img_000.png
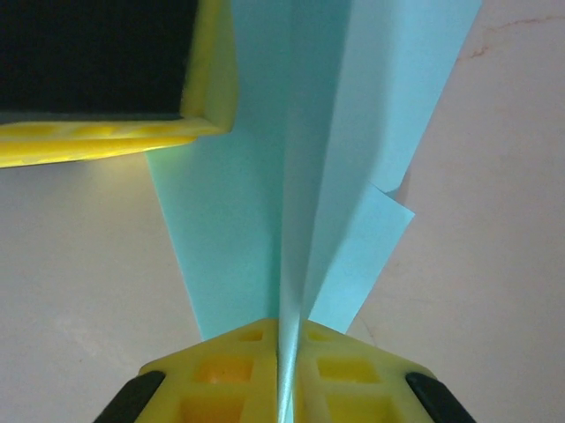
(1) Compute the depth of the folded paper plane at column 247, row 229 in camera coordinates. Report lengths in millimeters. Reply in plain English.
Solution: Its depth is about 108 mm.
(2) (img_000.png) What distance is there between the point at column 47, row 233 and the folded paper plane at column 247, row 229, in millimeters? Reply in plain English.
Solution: Straight line: 66 mm.
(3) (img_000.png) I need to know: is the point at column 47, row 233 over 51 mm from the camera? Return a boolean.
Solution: true
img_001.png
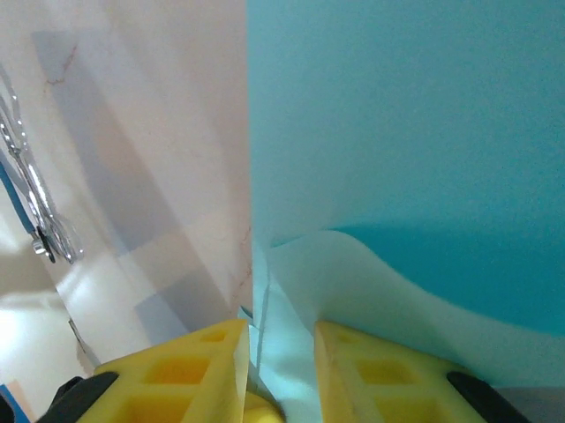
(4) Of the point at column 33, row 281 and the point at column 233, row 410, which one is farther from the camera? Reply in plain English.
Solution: The more distant is the point at column 33, row 281.
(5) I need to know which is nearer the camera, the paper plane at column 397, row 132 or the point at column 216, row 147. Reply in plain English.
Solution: Should be the paper plane at column 397, row 132.
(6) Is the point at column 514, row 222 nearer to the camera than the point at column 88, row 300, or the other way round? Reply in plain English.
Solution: Looks like the point at column 514, row 222.
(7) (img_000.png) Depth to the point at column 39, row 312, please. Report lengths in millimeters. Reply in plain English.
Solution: Approximately 109 mm.
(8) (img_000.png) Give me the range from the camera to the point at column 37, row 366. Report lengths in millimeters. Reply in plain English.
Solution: 107 mm.
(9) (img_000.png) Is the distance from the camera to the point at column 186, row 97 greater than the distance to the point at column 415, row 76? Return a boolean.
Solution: false
